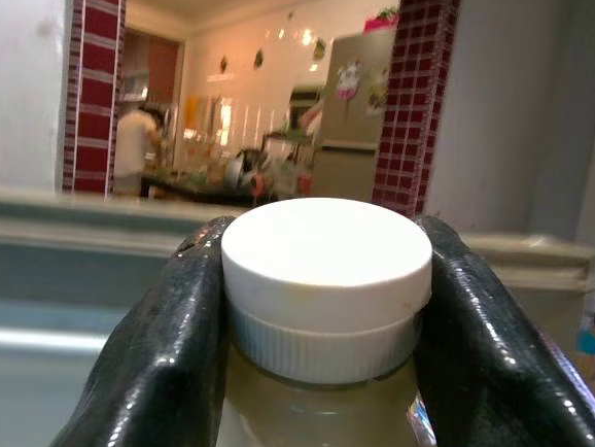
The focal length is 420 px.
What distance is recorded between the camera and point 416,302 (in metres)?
0.067

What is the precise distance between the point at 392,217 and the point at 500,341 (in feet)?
0.103

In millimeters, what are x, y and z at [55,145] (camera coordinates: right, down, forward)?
(-430, -137, 720)

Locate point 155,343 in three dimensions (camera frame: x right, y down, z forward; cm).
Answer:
(-2.0, 1.7, 5.8)

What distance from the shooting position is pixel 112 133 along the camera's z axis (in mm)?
764

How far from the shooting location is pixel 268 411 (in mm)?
73

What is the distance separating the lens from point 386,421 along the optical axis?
7.3 cm

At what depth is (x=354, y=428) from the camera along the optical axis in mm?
72

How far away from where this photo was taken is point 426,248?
7.1 centimetres

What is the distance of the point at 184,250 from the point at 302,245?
22 millimetres

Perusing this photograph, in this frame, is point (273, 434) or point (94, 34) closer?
point (273, 434)

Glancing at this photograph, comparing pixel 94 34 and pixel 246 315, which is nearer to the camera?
pixel 246 315

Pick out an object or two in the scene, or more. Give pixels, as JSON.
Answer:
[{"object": "person", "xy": [137, 137]}]

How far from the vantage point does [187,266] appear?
71mm

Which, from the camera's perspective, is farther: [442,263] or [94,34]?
[94,34]

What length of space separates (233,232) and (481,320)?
4.3cm

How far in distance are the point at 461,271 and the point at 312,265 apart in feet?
0.082

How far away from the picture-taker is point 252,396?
7.4 cm
